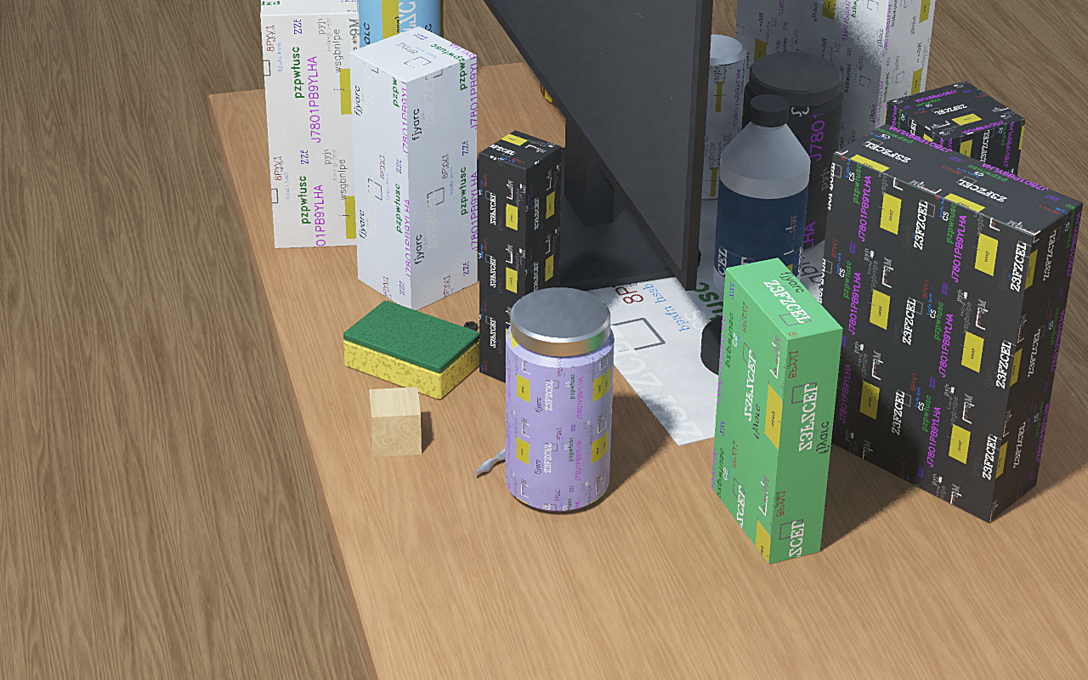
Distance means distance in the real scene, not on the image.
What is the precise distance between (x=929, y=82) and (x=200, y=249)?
1.224m

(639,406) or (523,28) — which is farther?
(523,28)

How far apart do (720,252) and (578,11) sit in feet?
0.722

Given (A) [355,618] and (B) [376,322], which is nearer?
(A) [355,618]

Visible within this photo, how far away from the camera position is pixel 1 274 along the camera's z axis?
3.051 meters

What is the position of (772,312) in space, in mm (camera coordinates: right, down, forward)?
(145, -18, 1422)

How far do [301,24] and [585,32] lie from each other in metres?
0.219

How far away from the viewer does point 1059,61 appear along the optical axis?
3.647 metres

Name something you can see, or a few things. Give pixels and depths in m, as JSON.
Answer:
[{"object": "sponge", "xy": [411, 348], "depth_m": 1.654}]

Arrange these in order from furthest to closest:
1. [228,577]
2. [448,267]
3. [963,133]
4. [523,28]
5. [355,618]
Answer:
[228,577] > [523,28] > [448,267] > [963,133] > [355,618]

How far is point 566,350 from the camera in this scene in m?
1.464

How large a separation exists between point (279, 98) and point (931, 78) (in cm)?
202.5

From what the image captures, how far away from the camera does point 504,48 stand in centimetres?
366.0

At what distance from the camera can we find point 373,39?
193.9 centimetres

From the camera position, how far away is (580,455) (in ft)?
4.956

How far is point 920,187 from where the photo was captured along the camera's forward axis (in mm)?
1459

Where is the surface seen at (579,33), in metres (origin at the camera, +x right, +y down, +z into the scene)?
(0.028, -0.239, 1.743)

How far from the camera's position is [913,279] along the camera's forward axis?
1493 millimetres
